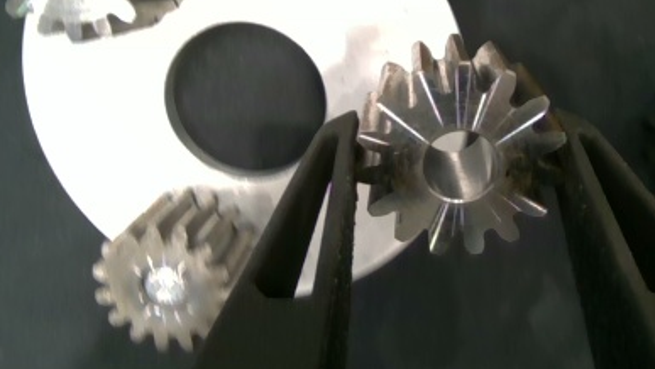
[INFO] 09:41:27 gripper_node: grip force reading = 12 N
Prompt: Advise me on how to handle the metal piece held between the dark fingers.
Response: Keep a steady, firm grip on it so that its uneven toothed edge doesn't slip out of the fingers.

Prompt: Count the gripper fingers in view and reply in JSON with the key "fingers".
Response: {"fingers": 2}

Prompt: Say the depth of the gear at (457, 163). Give it in inches.
Response: As far as I can tell, the gear at (457, 163) is 4.2 inches from the camera.

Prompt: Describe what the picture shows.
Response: A dark two-fingered gripper holds a metal gear above a dark surface, where a pale round plate with a hole in it lies with other toothed metal parts.

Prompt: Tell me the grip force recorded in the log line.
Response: The recorded grip force is 12 N.

